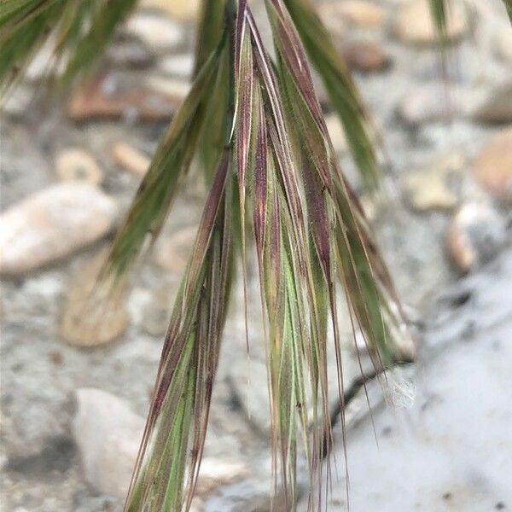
width of the small pebble at (93, 307), in millimetres?

~15 mm

Measure the small pebble at (93, 307) for me, longest side. [millimetres]

~22 mm

Quick question, how long is the brown stone at (119, 102), in millimetres?

~30 mm

Length of the gray rock at (107, 440) (longest side), in millimetres?

~23 mm

